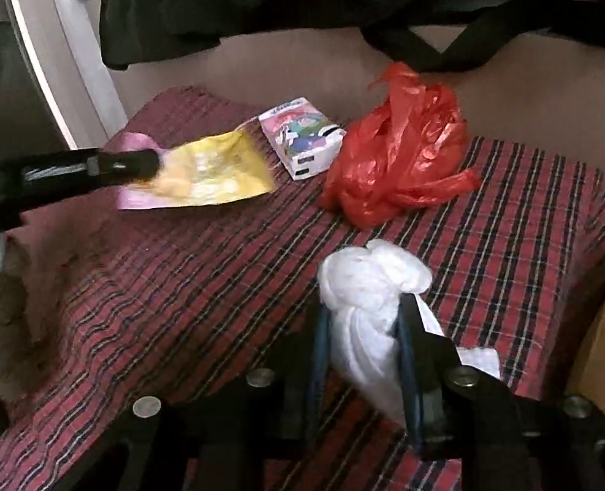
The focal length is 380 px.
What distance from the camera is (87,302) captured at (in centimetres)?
25.5

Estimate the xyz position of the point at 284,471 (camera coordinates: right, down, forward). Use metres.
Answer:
(-0.012, 0.100, 0.144)

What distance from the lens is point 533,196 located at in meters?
0.212

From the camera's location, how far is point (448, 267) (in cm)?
19.7

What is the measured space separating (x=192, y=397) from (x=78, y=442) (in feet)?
0.288

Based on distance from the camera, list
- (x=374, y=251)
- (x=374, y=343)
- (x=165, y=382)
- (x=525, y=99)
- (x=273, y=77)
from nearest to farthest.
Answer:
(x=374, y=343) → (x=374, y=251) → (x=165, y=382) → (x=525, y=99) → (x=273, y=77)

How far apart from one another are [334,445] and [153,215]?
25.5 centimetres

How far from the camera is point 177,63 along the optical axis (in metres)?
0.508

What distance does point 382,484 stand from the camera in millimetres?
128

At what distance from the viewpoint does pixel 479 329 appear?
0.542 feet

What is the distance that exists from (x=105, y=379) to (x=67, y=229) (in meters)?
0.227

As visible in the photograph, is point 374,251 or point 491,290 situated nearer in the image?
point 374,251

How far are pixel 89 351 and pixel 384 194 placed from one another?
22.0cm

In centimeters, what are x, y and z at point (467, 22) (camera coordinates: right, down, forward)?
(11.4, -15.9, 21.6)

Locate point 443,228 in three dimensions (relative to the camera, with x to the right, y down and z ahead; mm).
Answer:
(86, -10, 219)

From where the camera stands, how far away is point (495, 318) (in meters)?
0.166

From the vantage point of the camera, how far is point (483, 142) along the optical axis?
10.35 inches

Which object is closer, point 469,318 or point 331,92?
point 469,318

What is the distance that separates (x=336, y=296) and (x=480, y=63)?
0.210 metres

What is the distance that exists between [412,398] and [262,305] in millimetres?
150

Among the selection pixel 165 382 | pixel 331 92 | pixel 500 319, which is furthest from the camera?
pixel 331 92

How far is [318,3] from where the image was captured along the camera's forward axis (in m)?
0.260

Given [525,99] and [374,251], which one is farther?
[525,99]
